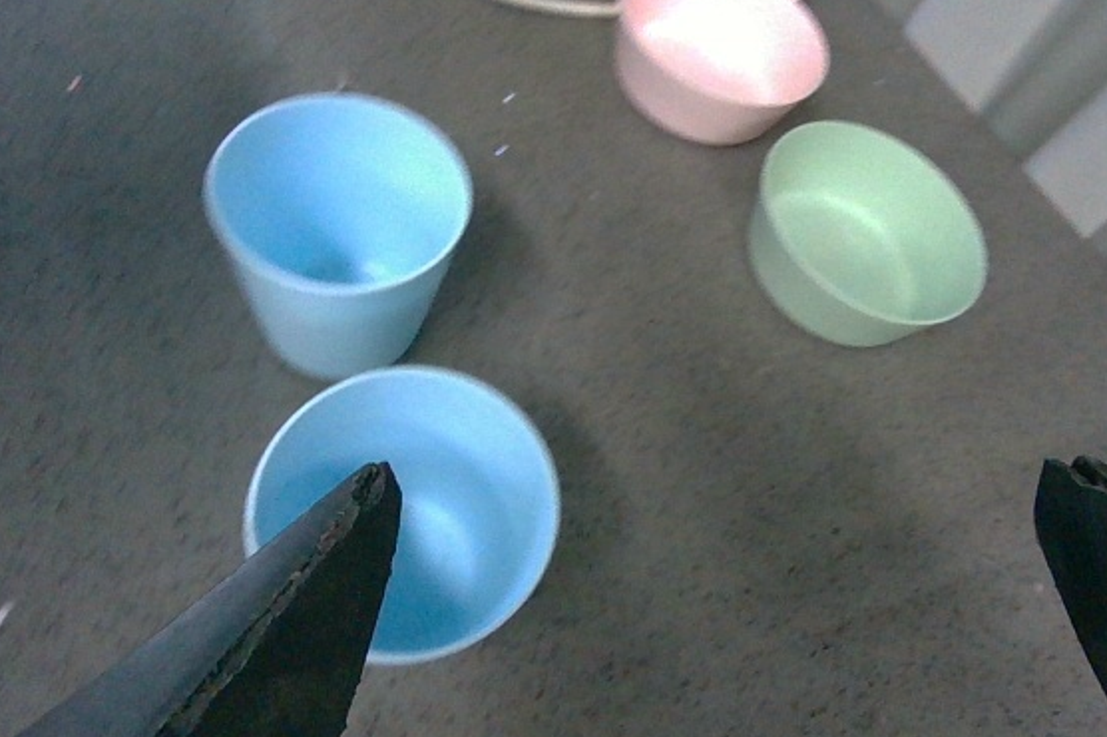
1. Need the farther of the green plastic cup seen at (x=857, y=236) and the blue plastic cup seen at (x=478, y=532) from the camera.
The green plastic cup.
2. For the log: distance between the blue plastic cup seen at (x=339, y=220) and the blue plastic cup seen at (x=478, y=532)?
12.7 cm.
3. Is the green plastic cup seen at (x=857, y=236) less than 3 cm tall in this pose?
No.
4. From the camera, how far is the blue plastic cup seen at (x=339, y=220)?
29.8 cm.
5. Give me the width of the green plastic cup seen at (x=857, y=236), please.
11.9 cm.
